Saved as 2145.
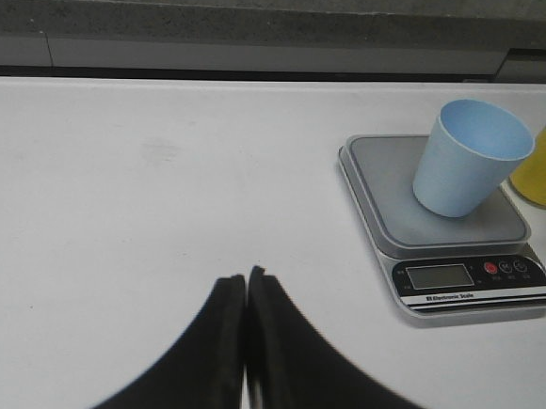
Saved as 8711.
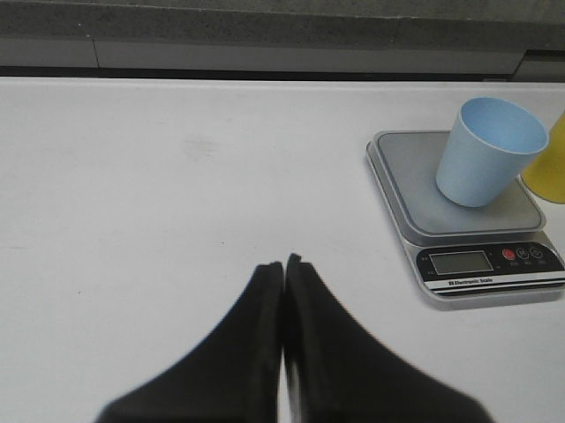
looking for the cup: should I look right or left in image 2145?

Right

